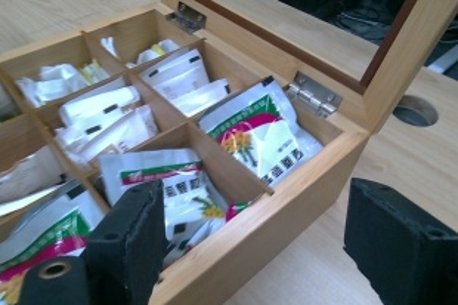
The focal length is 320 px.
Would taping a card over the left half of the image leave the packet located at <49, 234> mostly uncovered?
no
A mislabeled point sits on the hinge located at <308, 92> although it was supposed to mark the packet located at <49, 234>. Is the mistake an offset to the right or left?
right
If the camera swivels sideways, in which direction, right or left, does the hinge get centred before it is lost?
right
